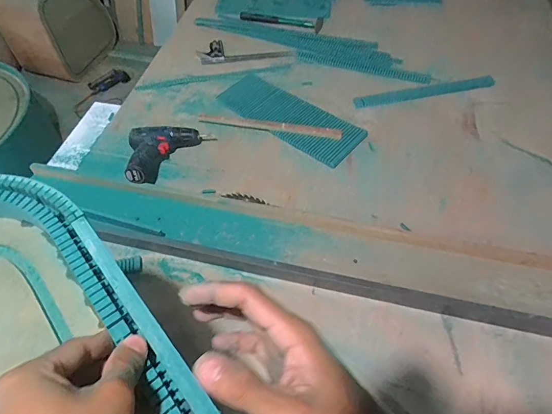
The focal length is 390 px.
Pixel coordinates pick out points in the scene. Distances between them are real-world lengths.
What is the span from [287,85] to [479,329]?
2.569 feet

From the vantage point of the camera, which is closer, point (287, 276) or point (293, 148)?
point (287, 276)

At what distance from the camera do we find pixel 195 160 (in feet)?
3.082

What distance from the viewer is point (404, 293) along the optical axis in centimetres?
70.4

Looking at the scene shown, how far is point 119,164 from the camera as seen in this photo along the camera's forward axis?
0.911 meters

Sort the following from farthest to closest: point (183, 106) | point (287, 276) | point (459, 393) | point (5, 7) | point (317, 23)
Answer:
point (5, 7) → point (317, 23) → point (183, 106) → point (287, 276) → point (459, 393)

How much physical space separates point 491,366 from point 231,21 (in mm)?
1229

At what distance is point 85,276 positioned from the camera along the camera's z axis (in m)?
0.307

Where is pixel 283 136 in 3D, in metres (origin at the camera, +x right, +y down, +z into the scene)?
(0.018, -0.174, 0.964)

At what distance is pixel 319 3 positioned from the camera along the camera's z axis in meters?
1.422

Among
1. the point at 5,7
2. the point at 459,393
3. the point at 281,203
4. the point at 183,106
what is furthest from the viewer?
the point at 5,7

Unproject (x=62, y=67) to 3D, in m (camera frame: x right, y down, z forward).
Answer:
(-1.343, -0.877, 2.346)

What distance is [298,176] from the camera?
90.6 cm

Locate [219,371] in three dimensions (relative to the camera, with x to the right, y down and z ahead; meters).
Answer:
(-0.034, 0.097, 0.227)

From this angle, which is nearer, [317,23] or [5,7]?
[317,23]

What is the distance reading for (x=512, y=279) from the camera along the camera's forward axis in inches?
28.30

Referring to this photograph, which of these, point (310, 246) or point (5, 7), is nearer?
point (310, 246)

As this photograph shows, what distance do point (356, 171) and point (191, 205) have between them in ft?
1.314

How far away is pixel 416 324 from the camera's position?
2.271ft

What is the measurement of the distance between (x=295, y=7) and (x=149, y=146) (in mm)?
898

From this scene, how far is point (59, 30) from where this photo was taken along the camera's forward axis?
214.9 cm

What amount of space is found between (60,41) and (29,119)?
30.22 inches

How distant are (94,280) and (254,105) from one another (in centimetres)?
82.4
